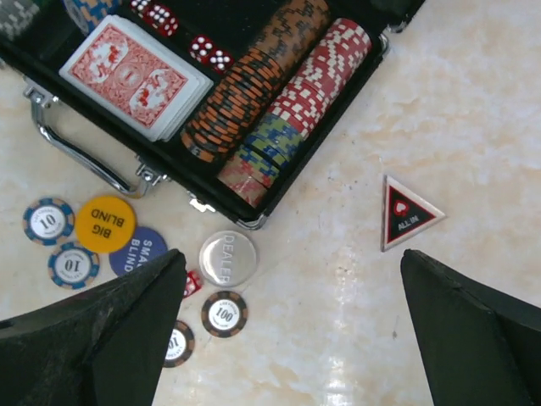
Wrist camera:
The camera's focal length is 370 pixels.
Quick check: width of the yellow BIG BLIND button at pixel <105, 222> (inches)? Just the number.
2.0
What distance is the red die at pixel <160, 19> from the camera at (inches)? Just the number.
12.0
